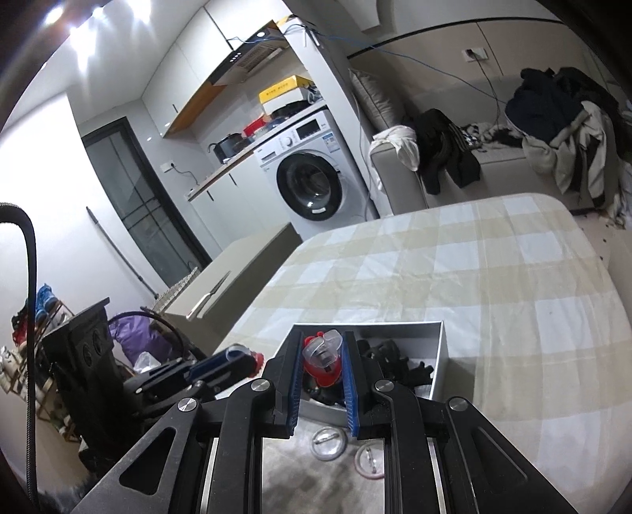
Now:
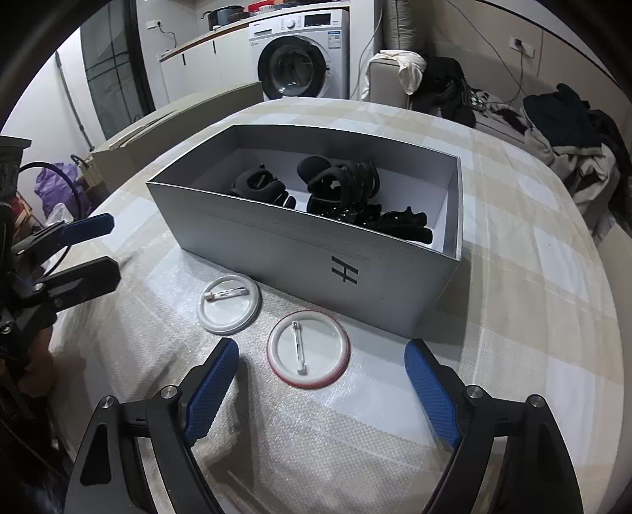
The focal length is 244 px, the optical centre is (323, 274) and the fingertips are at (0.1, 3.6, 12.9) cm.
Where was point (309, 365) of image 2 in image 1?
[377, 467]
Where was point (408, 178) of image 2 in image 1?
[415, 339]
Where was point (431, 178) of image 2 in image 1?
[431, 336]
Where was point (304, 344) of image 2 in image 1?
[373, 457]
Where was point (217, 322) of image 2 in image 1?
[324, 454]
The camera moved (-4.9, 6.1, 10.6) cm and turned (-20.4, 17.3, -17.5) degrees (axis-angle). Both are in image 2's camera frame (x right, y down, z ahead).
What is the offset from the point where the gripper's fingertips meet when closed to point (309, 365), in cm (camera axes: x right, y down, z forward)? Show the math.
Same point in image 1: (377, 467)
Lens distortion: large, but it mostly cancels out here
Corrected for the turn = (377, 467) rotated by (20.4, -17.3, 17.5) degrees = (261, 350)
Disparity in x = 261 − 309 = -48 px
Pixels from centre = 261 − 323 = -62 px
Depth = (focal length × move right − pixels from centre × move ahead) ÷ disparity = (244 × (-4.9) − (-62) × 10.6) ÷ (-48) = (-1195.6 − (-657.2)) ÷ (-48) = -538.4 ÷ (-48) = 11.2 cm
Right of the camera ≈ -0.7 cm
Down from the camera ≈ 4.4 cm
From the fingertips = (right, down, depth) − fingertips = (-0.7, 4.4, 11.2) − (0.1, 3.6, 12.9) = (-0.8, 0.8, -1.7) cm
Between the fingers? yes
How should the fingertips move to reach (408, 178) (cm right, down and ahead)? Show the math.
Same point in image 1: (415, 339)
Lens distortion: too large to triangulate
Estimated depth ≈ 15.3 cm
Right of the camera ≈ 5.9 cm
Down from the camera ≈ -6.7 cm
From the fingertips = (right, down, depth) − fingertips = (5.9, -6.7, 15.3) − (0.1, 3.6, 12.9) = (5.8, -10.3, 2.4) cm
Between the fingers? no
